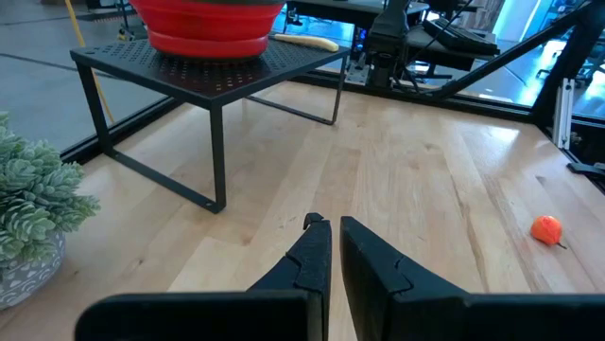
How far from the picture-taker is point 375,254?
75 mm

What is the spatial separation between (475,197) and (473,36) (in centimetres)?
83.1

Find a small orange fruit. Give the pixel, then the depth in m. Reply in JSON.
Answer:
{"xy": [546, 228], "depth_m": 0.353}

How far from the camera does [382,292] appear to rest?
63 mm

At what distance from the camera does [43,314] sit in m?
0.235

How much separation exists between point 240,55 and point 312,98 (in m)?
0.340

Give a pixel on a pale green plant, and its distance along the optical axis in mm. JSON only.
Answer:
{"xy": [34, 205], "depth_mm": 197}

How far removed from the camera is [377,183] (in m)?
0.431

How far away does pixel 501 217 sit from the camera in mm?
392

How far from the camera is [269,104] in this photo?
621 mm

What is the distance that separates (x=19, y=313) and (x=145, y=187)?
16.7 cm

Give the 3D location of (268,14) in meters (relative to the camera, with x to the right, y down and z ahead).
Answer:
(-0.039, -0.172, 0.330)

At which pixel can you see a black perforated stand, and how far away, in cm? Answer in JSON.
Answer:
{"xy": [213, 70], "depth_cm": 33.6}

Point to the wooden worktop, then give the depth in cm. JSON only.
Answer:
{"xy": [426, 180], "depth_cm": 44.8}

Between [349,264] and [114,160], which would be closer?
[349,264]

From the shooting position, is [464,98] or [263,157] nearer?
[263,157]

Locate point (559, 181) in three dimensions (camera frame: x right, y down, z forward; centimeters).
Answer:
(40.7, 1.2, 48.5)

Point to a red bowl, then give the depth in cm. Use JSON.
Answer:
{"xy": [209, 23], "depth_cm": 30.4}

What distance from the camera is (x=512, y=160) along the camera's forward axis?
0.532 m

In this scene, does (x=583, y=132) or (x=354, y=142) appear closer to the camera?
(x=354, y=142)

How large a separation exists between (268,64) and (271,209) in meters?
0.177

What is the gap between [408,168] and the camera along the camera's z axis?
47.4cm
